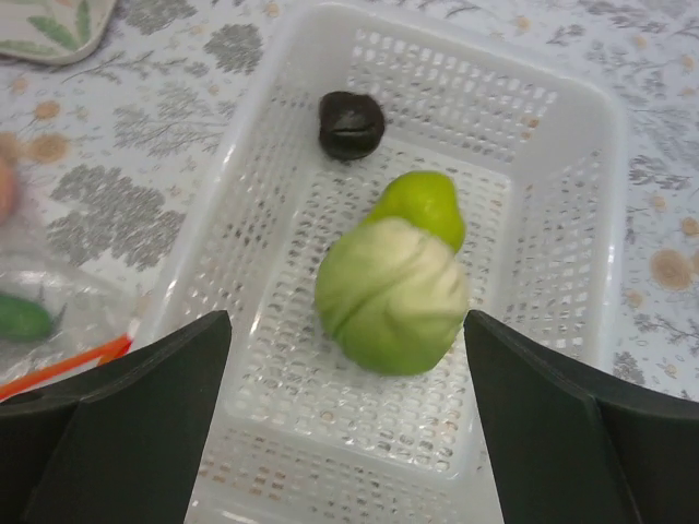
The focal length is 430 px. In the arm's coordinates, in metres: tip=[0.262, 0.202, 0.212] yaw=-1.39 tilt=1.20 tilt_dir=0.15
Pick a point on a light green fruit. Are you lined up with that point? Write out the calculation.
Light green fruit: pixel (391, 286)
Spot straight below the gripper: (324, 371)
Error right in the picture ≈ 0.035 m
Error up in the picture ≈ 0.042 m
Picture right, in the arm's axes = (cos(yaw), sin(yaw)) = (cos(-1.39), sin(-1.39)) = (0.180, -0.984)
Picture up, in the arm's axes = (-sin(yaw), cos(yaw)) = (0.984, 0.180)
Move = error right × picture right + error up × picture up = 0.035 × (0.180, -0.984) + 0.042 × (0.984, 0.180) = (0.048, -0.027) m
Goal = tip + move = (0.262, 0.202) + (0.048, -0.027) = (0.310, 0.175) m
Distance to move = √(0.048² + (-0.027)²) = 0.055 m
Lined up (within 0.02 m)? 0.055 ≥ 0.02, so no
